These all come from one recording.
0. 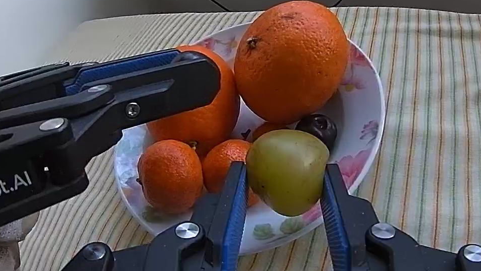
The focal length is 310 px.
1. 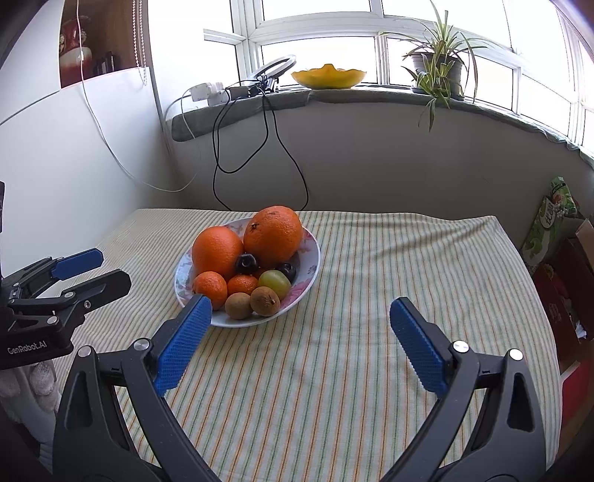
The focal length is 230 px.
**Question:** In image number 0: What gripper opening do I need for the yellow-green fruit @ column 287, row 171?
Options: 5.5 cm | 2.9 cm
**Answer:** 2.9 cm

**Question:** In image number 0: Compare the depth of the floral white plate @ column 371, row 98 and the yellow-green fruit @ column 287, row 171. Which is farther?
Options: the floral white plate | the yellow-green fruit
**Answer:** the floral white plate

